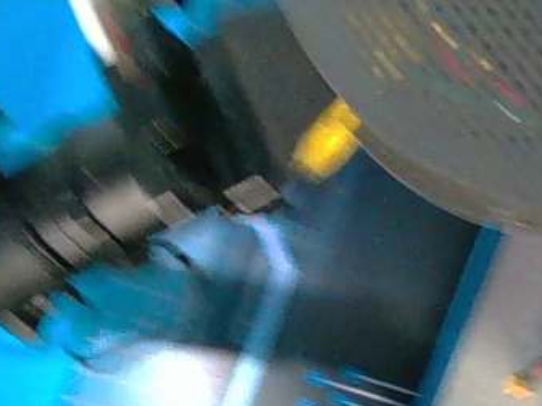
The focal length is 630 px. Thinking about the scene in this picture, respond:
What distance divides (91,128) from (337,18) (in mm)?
114

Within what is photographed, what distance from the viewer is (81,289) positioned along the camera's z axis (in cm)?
25.7

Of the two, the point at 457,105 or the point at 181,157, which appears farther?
the point at 181,157

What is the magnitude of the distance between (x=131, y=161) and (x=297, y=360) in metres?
0.561

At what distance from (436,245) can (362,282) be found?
100 millimetres

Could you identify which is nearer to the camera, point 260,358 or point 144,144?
point 144,144

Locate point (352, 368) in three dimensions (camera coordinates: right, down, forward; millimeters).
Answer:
(99, 201, 749)

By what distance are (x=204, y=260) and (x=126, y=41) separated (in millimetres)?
526

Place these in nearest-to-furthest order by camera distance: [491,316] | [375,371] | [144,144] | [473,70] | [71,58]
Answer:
[473,70], [144,144], [491,316], [71,58], [375,371]

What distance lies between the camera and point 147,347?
733mm

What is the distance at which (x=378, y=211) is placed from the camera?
0.737 m

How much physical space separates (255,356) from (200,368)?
6.6 centimetres

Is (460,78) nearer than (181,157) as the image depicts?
Yes

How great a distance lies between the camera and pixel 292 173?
0.224 m

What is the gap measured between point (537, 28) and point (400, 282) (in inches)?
23.84

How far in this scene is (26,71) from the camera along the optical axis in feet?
2.311

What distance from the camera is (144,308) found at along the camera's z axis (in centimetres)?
72.9

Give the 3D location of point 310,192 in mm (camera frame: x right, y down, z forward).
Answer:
(46, -11, 731)

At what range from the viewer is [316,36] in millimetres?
172

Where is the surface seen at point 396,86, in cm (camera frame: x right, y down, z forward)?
(3.3, -3.1, 16.9)

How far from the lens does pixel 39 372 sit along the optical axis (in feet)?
2.386

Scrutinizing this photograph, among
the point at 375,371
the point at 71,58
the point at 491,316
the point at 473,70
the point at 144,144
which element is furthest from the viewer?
the point at 375,371

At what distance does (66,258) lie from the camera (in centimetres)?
24.5
